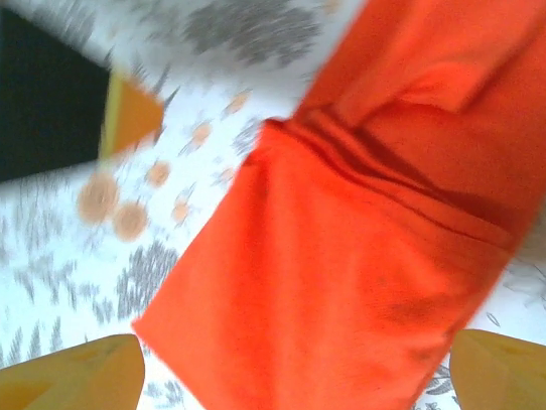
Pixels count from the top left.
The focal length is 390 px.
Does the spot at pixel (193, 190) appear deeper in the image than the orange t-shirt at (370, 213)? Yes
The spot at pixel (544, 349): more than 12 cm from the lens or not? No
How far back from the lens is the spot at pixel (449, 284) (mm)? It's about 174 mm away.
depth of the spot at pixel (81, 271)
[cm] About 29.5 cm from the camera.
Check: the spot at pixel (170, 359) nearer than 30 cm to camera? Yes
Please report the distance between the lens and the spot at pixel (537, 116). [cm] Estimated at 18.9 cm.
